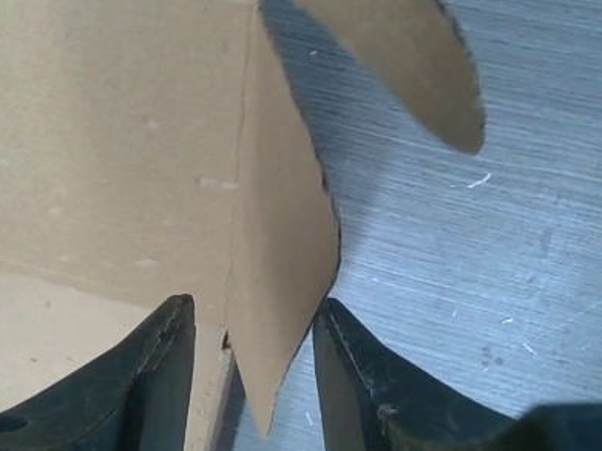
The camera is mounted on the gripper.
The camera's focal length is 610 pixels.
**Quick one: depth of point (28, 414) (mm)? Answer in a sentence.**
In this image, the depth of point (28, 414) is roughly 75 mm.

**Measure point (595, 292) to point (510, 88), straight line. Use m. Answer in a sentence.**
Going straight from point (595, 292) to point (510, 88) covers 0.11 m.

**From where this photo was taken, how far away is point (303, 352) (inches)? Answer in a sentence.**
The camera is separated from point (303, 352) by 13 in.

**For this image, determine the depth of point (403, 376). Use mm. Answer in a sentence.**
Along the camera's viewing axis, point (403, 376) is 93 mm out.

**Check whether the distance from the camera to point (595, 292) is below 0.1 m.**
no

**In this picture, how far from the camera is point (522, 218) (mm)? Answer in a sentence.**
Looking through the camera, point (522, 218) is about 301 mm away.

